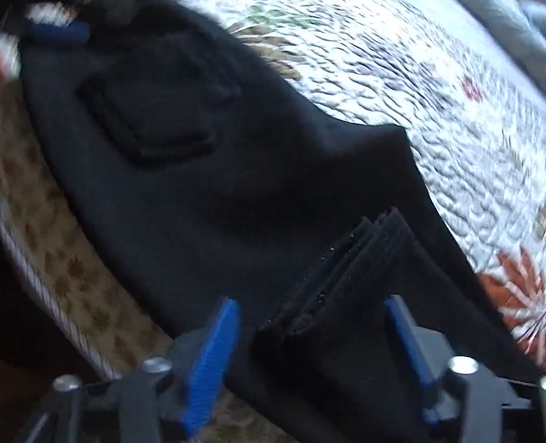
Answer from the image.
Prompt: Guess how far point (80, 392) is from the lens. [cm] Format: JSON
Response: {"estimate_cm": 6.7}

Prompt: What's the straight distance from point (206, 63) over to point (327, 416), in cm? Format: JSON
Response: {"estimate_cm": 25.5}

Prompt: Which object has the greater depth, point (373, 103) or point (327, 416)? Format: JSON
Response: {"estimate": "point (373, 103)"}

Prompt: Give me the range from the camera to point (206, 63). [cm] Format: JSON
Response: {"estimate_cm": 22.9}

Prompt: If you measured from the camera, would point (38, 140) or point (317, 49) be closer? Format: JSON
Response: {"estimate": "point (38, 140)"}

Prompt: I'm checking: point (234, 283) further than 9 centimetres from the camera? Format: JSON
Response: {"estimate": true}

